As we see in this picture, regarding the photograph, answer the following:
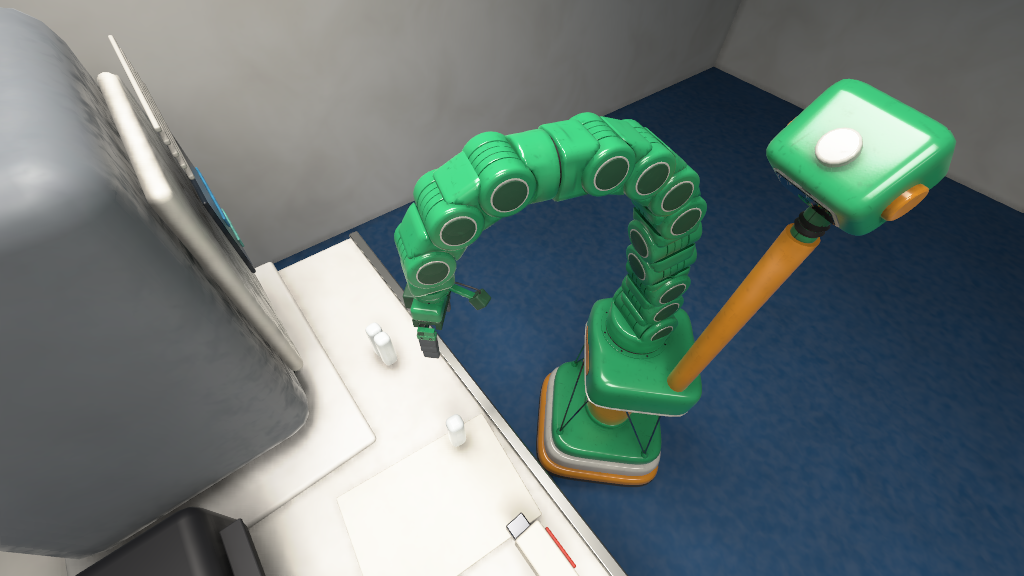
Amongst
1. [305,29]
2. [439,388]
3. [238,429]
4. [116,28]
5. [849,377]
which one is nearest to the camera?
[238,429]

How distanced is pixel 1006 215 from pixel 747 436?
9.399 feet

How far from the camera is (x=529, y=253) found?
8.204 feet

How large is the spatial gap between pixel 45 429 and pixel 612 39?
132.12 inches

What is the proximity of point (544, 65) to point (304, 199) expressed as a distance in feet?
5.595

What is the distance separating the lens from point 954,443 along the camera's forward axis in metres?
1.907

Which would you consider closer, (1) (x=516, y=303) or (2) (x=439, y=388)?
(2) (x=439, y=388)

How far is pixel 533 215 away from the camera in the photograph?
2.702 m

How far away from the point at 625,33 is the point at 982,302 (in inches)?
109.27

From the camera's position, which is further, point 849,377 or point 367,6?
point 849,377

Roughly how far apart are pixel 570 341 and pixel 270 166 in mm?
1709

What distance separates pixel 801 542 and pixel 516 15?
284.8 centimetres

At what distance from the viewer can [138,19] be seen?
1406 millimetres

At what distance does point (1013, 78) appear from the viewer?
268.2 cm

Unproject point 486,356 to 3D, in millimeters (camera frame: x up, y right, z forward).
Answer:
(-342, -127, 2072)

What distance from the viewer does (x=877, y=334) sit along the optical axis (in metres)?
2.254

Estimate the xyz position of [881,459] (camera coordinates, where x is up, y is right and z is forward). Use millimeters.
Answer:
(-764, 1646, 1849)

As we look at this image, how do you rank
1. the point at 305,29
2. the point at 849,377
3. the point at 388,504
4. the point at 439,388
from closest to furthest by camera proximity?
1. the point at 388,504
2. the point at 439,388
3. the point at 305,29
4. the point at 849,377

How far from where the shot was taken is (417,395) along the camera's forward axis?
1041 mm

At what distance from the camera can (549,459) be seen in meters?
1.656

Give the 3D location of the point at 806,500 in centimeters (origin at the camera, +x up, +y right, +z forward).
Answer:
(-88.7, 122.9, 173.3)

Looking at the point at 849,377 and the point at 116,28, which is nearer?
the point at 116,28

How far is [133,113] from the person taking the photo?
636mm
